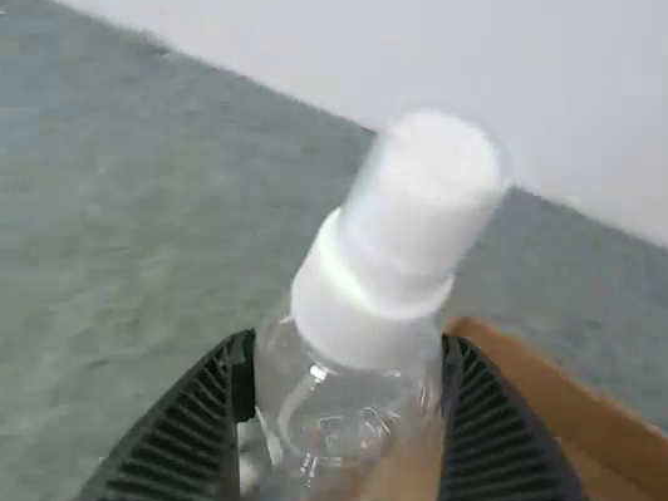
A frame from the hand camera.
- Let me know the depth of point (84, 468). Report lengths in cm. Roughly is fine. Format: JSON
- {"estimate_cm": 30}
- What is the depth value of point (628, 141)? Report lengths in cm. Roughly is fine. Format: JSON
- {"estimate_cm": 48}
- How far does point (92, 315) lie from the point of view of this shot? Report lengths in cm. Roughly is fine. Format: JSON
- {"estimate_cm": 35}
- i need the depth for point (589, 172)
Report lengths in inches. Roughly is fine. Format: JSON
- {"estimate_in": 20}
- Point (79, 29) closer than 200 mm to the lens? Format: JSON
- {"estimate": false}
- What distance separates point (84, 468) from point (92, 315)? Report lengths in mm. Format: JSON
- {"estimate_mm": 90}
